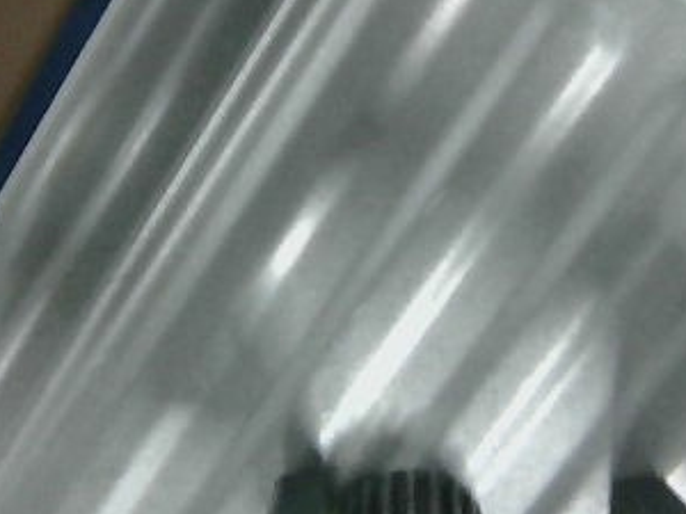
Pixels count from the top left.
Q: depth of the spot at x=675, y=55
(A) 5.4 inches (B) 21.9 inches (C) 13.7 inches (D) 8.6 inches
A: A
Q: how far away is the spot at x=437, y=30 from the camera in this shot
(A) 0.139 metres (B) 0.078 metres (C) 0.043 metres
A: A
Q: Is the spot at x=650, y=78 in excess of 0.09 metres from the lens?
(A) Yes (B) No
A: A
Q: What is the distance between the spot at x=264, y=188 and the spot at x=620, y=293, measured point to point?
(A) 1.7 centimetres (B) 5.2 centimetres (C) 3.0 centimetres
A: B
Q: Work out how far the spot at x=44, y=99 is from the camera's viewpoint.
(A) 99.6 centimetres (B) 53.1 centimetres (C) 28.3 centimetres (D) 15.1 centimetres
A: D
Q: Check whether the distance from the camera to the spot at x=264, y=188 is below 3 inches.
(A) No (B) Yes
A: A
